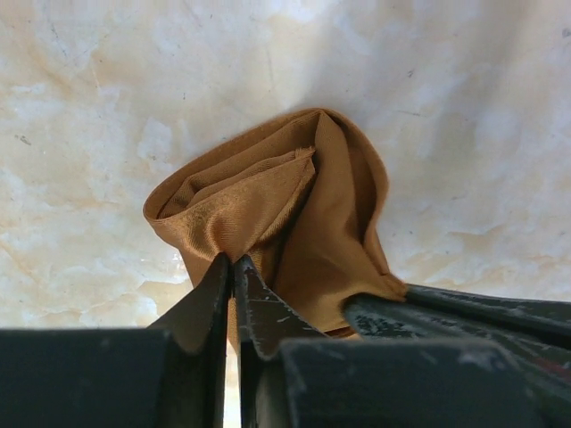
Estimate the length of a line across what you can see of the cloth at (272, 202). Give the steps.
Actual size ≈ 7.9 cm
Endpoints: (231, 140), (341, 308)
Size in the image = √((341 - 231)² + (308 - 140)²) = 201 px
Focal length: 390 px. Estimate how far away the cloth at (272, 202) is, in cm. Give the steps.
Distance = focal length × actual size / size in the image = 390 × 7.9 / 201 = 15.3 cm
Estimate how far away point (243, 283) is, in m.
0.110
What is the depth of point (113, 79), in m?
0.152
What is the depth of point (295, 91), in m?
0.157
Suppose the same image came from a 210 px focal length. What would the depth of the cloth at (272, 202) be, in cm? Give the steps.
Distance = focal length × actual size / size in the image = 210 × 7.9 / 201 = 8.3 cm
